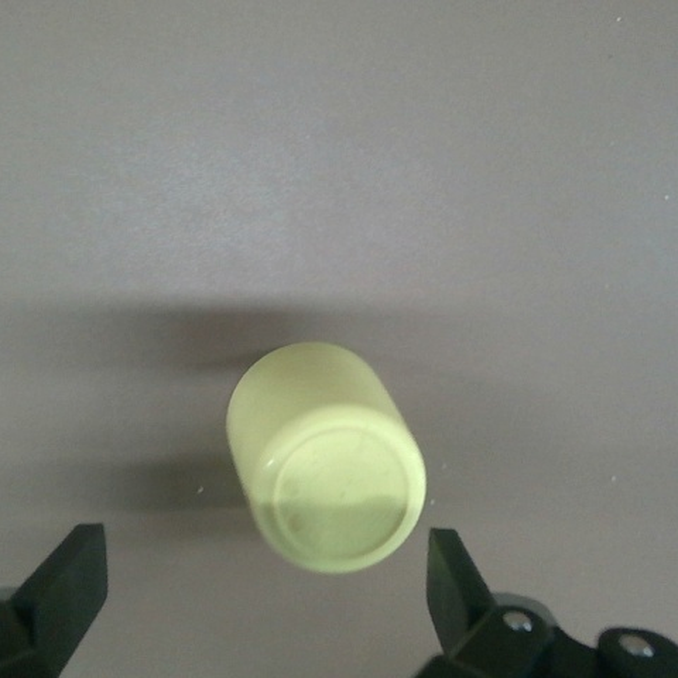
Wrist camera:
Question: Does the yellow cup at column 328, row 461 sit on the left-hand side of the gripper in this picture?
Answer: Nope.

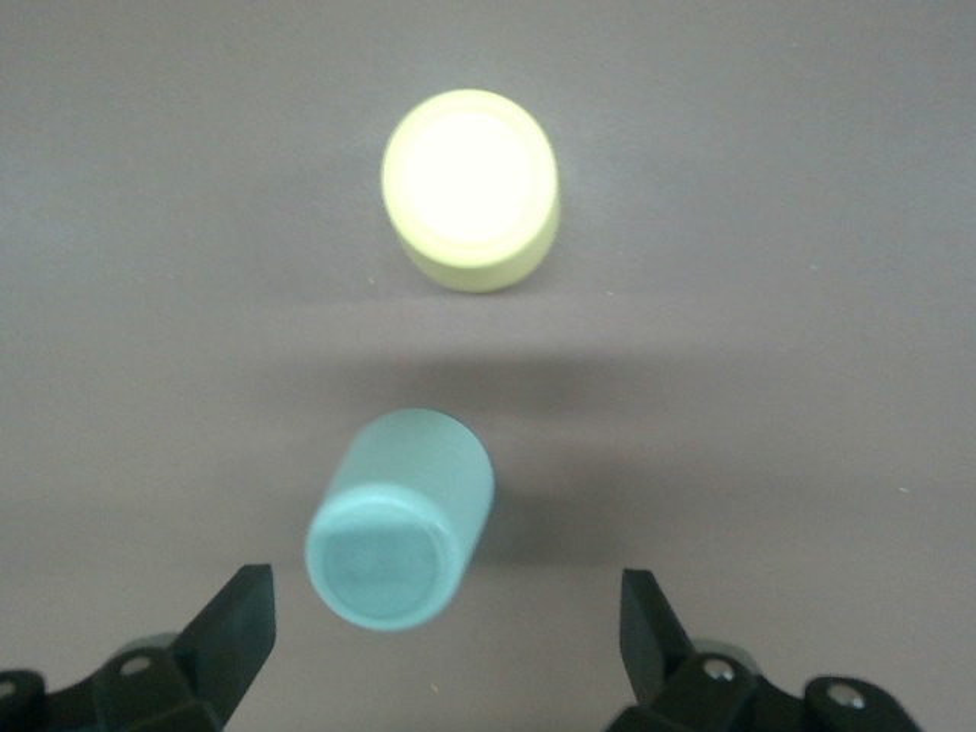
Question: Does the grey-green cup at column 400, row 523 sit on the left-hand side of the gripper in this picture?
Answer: Yep.

